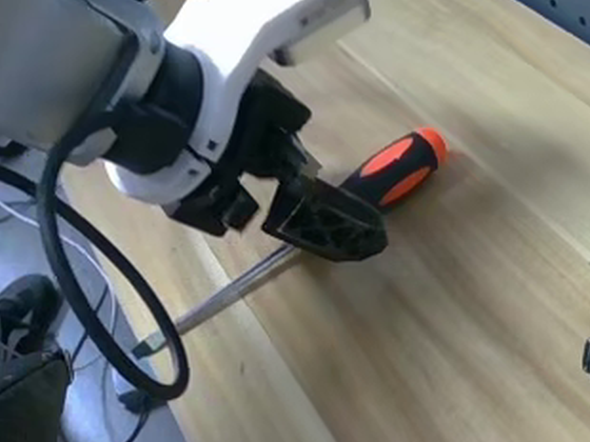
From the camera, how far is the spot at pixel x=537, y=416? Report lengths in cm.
28.9
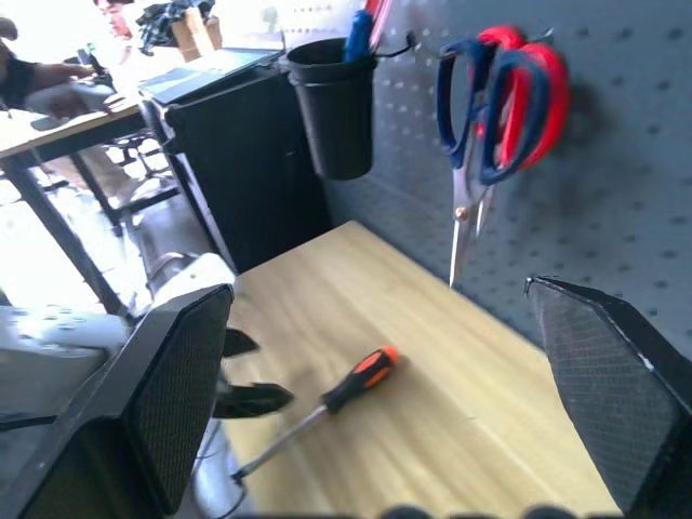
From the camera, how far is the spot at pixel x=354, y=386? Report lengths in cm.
39.7
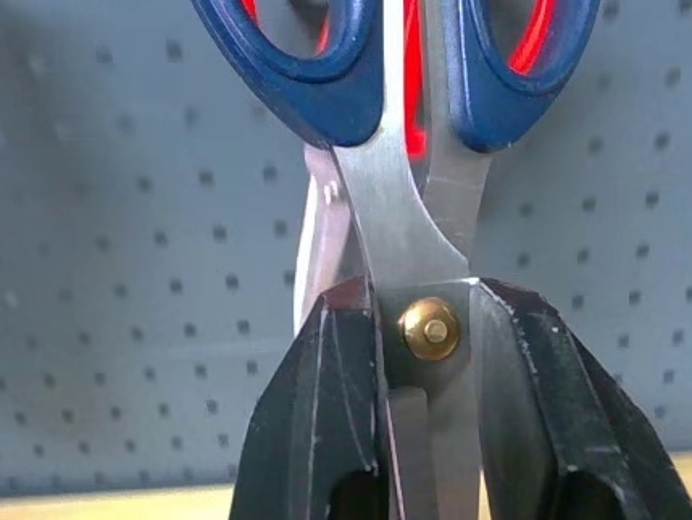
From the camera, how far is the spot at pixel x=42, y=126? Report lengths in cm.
23.7
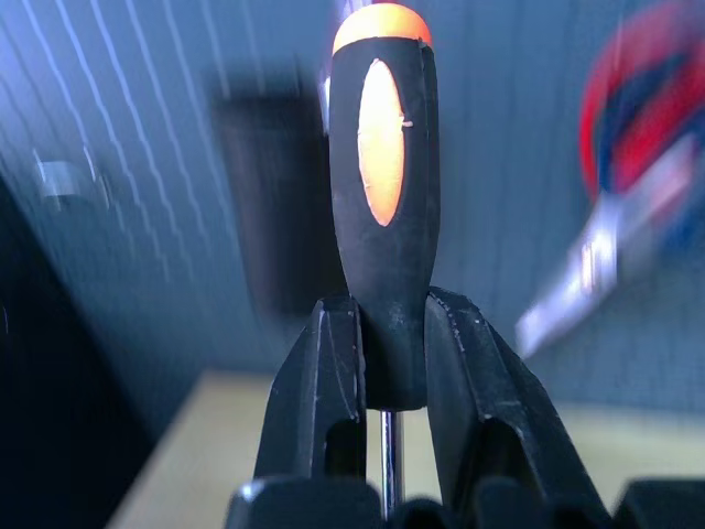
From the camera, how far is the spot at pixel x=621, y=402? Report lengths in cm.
33.3
